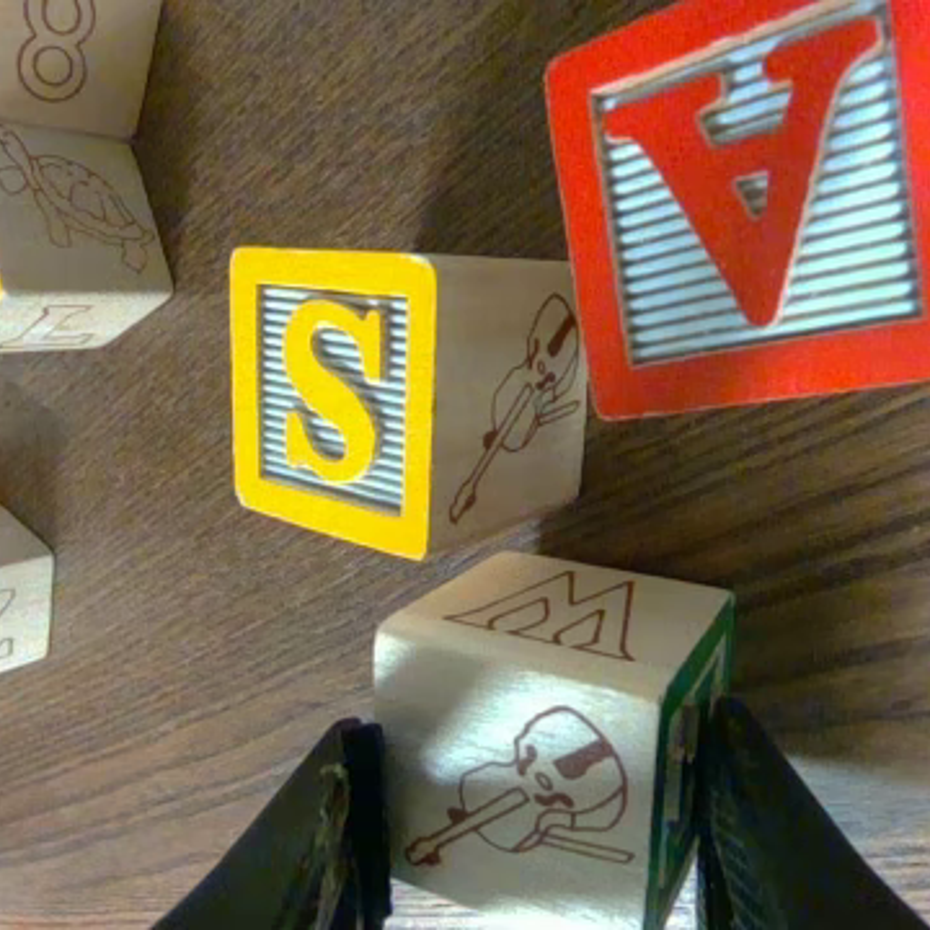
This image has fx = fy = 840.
the ladybug cube at (29, 233) side relative to gripper (left/right)	left
the ladybug cube at (29, 233) forward offset from the fingertips along the approach axis (millimetres)	65
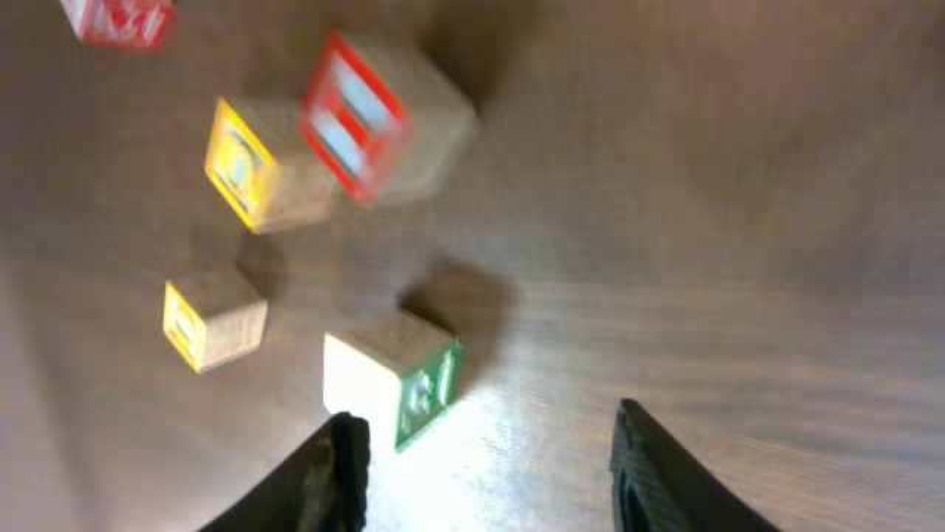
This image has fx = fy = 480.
the ladybug cube at (389, 120) side relative to gripper (left/right)	left
the ladybug cube at (389, 120) forward offset from the fingertips along the approach axis (millimetres)	46
